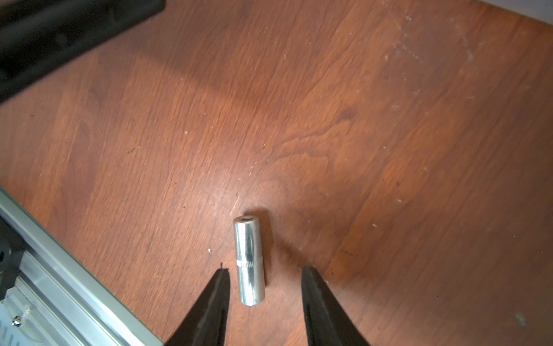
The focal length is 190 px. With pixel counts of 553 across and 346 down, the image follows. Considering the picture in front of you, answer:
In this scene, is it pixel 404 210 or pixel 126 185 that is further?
pixel 126 185

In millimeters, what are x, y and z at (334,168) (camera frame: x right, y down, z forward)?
(40, -1, 117)

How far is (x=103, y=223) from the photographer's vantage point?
0.17 metres

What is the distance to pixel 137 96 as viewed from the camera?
0.15 metres

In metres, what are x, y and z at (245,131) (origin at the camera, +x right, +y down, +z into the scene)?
(-0.015, -0.024, 0.130)

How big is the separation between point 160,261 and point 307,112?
0.15 metres

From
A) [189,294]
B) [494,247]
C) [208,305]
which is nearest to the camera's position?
[208,305]

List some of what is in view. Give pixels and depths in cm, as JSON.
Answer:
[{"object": "aluminium rail", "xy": [60, 285], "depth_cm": 18.8}, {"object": "chrome socket", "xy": [249, 260], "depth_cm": 11.8}]

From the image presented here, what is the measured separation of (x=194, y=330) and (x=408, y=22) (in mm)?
164

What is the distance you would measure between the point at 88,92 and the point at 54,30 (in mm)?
139

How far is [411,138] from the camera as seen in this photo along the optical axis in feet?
0.35

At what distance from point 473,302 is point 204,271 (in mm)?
161

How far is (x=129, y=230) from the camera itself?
0.529 feet

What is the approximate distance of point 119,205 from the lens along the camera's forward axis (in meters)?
0.16

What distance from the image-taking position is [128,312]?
165mm

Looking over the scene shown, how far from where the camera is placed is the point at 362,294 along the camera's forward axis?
115 mm

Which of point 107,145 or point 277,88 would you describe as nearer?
point 277,88

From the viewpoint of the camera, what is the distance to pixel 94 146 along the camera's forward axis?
0.554 ft
